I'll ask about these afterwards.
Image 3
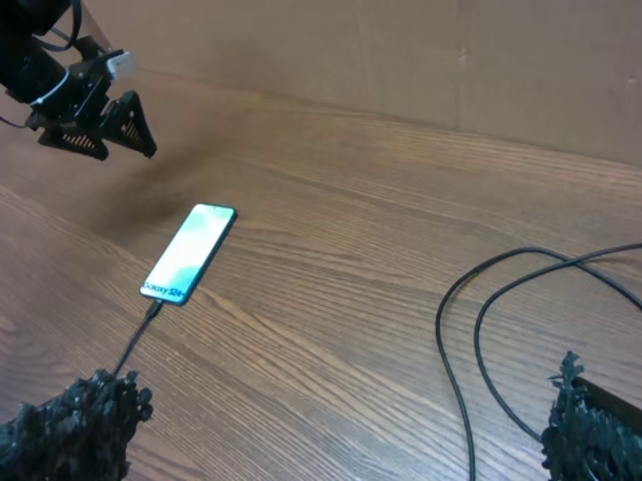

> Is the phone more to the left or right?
Left.
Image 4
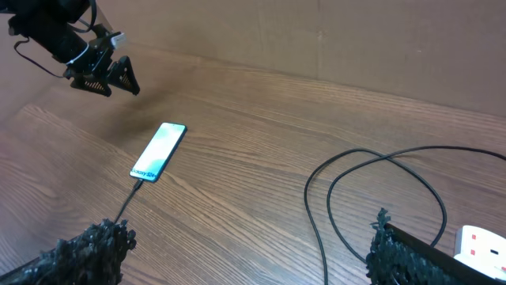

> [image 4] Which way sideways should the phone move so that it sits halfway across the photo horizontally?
Right.
